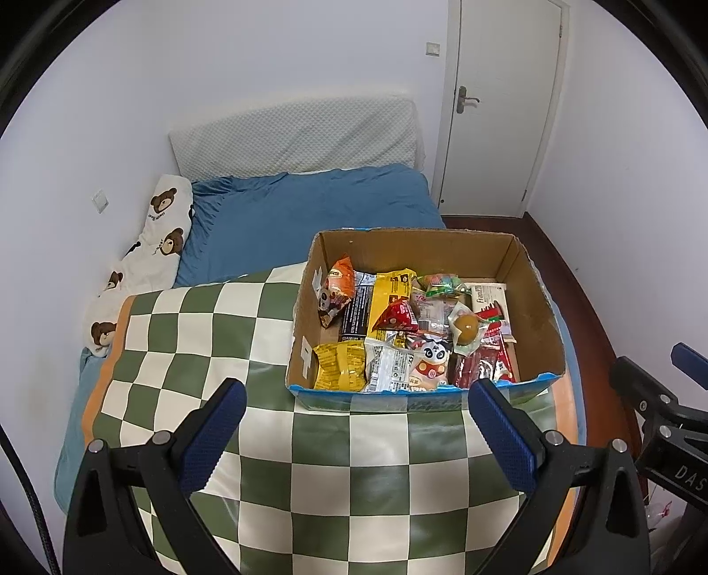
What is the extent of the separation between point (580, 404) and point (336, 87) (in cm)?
160.6

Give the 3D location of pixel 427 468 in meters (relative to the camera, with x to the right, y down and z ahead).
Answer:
(0.086, 0.218, 0.288)

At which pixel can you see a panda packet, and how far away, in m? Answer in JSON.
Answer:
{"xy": [431, 361], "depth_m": 0.351}

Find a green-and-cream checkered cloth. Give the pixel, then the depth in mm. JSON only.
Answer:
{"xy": [212, 335], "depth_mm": 388}

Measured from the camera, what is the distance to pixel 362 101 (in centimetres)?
118.9

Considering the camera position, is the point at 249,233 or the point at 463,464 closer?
the point at 463,464

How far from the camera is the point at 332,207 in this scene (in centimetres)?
120.1

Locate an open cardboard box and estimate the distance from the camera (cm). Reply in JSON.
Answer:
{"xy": [534, 285], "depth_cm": 35.1}

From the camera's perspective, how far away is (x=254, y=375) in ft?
1.186

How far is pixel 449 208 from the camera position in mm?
1820

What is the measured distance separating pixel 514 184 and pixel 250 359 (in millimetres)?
2011

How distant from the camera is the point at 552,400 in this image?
1.035 feet

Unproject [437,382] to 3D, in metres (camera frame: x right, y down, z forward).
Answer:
(0.103, 0.114, 0.338)

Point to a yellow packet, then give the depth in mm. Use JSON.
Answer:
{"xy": [338, 364], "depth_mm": 353}

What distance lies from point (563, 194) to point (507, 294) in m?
1.598

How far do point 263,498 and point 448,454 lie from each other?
0.247m

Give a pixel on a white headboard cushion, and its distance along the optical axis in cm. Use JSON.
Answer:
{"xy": [296, 137], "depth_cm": 130.2}

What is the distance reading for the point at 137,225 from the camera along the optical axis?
37.64 inches

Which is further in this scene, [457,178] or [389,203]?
[457,178]

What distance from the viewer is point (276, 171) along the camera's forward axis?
1.429 m

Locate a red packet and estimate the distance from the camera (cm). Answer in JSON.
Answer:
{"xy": [482, 367], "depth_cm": 34.2}

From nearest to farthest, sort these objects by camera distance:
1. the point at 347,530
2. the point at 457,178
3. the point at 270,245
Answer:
the point at 347,530, the point at 270,245, the point at 457,178

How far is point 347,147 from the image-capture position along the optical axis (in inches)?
54.42
